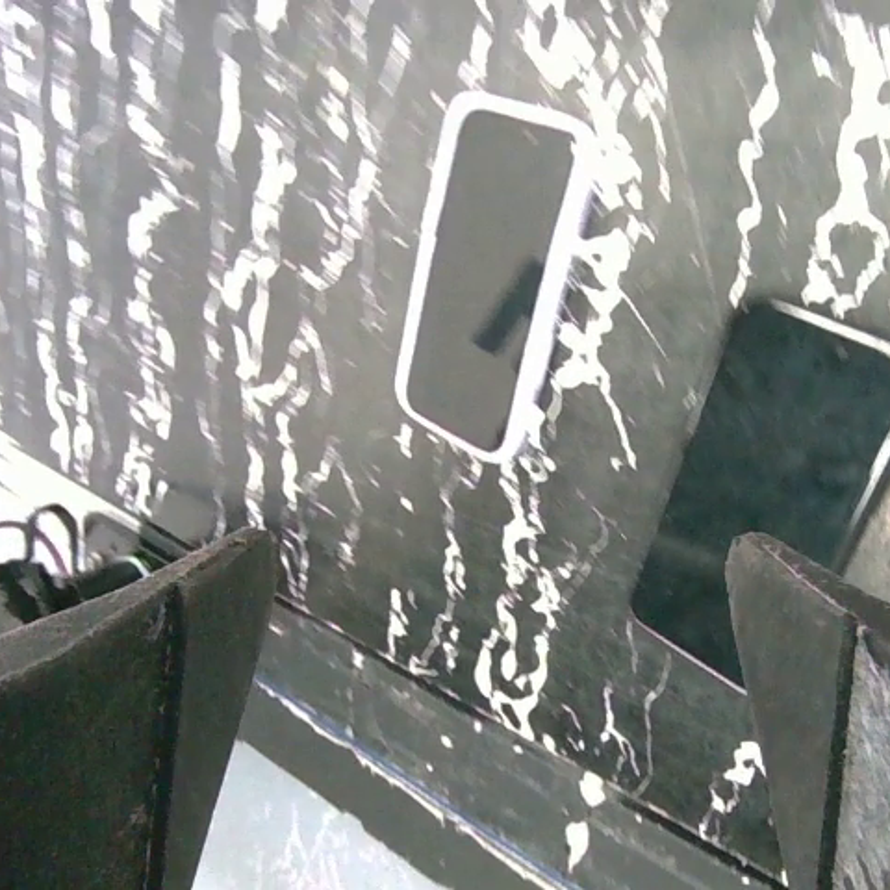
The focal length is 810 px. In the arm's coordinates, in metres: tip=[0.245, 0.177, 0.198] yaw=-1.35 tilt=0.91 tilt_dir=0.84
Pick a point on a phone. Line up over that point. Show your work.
Phone: pixel (503, 221)
Where the gripper would land: (816, 429)
Error right in the image ≈ -0.134 m
Error up in the image ≈ 0.081 m
Image right, in the arm's axes = (cos(yaw), sin(yaw)) = (cos(-1.35), sin(-1.35)) = (0.219, -0.976)
Image up, in the arm's axes = (-sin(yaw), cos(yaw)) = (0.976, 0.219)
Move = error right · image right + error up · image up = -0.134 · (0.219, -0.976) + 0.081 · (0.976, 0.219) = (0.050, 0.149) m
New position = tip + move = (0.245, 0.177) + (0.050, 0.149) = (0.295, 0.326) m
Distance to move = √(0.050² + 0.149²) = 0.157 m
Lined up already (within 0.02 m)? 0.157 ≥ 0.02, so no
